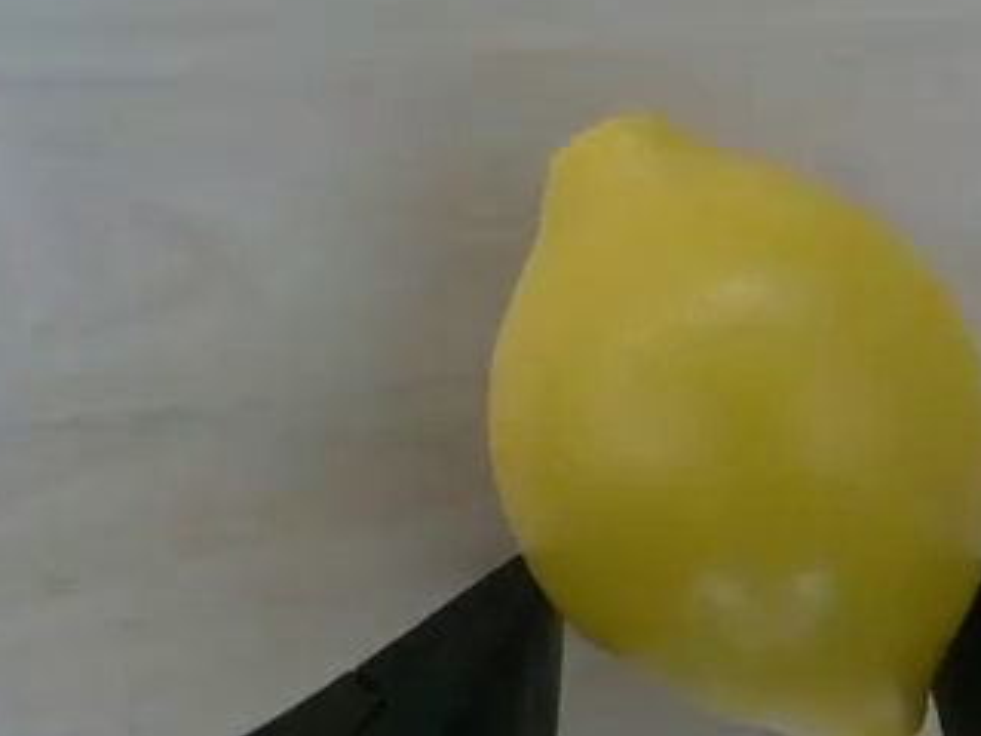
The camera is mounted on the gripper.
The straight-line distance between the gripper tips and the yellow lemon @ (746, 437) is 1.2 inches.
